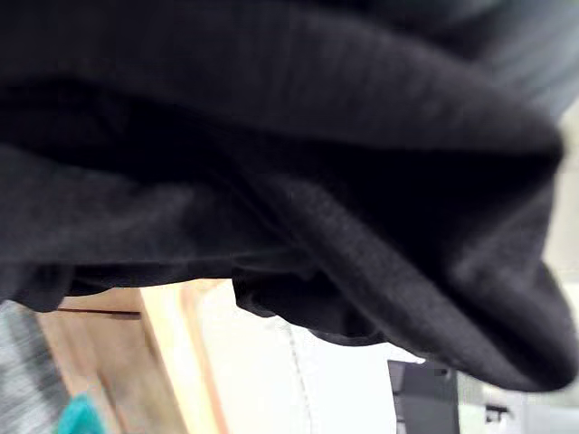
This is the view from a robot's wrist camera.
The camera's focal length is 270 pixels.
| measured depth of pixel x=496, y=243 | 6.3cm. |
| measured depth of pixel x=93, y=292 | 12.6cm. |
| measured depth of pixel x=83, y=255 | 6.7cm. |
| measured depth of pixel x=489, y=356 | 6.8cm. |
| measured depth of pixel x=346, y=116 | 5.8cm. |
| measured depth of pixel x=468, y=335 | 6.8cm. |
